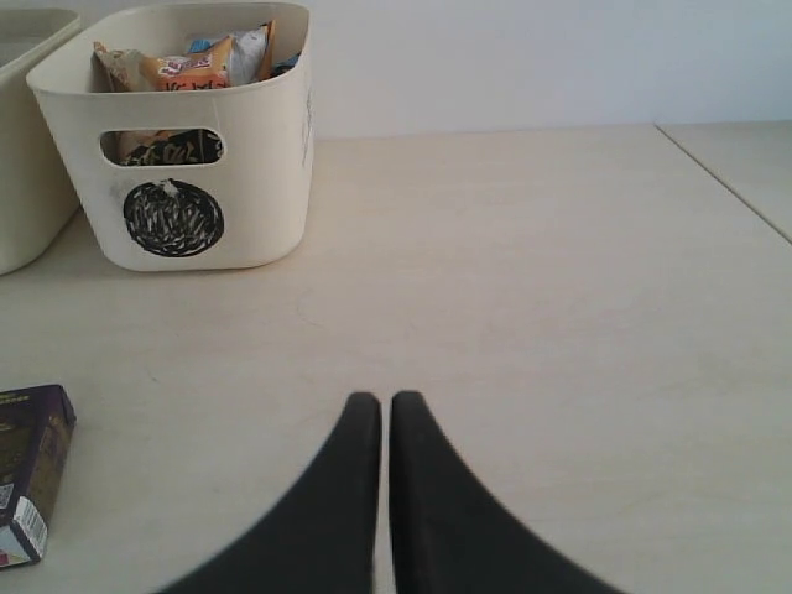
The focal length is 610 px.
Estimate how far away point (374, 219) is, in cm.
52.3
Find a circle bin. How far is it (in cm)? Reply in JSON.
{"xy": [266, 162], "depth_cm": 41.4}
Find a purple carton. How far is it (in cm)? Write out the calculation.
Position in the image: (27, 475)
Edges: (37, 386), (37, 562)
Size in pixels = 562 - 386 = 176 px
Real size: about 8.8 cm
Distance = focal length * real size / size in pixels = 610 * 8.8 / 176 = 30.5 cm
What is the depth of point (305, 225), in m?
0.515
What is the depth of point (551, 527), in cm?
28.8
